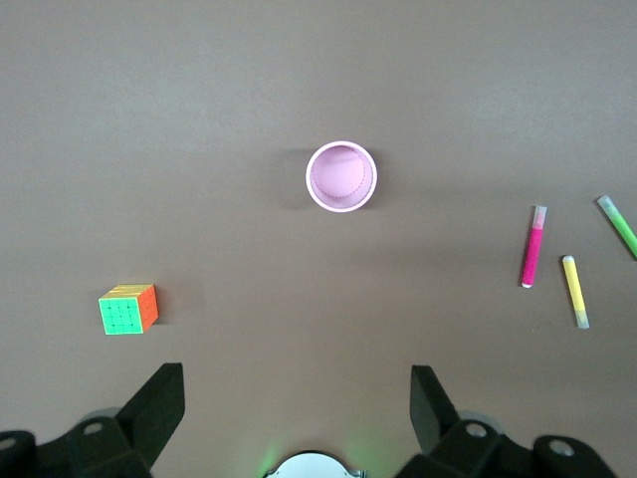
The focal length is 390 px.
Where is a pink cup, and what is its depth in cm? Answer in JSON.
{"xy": [341, 176], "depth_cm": 56.4}
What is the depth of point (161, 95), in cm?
55.5
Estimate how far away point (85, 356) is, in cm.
65.8
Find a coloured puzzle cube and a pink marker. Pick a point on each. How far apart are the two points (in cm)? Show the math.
Coloured puzzle cube: at (129, 308), depth ≈ 57.5 cm
Pink marker: at (540, 209), depth ≈ 58.7 cm
Difference in the image plane ≈ 64.1 cm
Depth difference = 58.7 − 57.5 = 1.2 cm
Total distance = √(difference in the image plane² + depth difference²) = √(64.1² + 1.2²) = 64.1 cm
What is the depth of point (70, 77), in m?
0.55
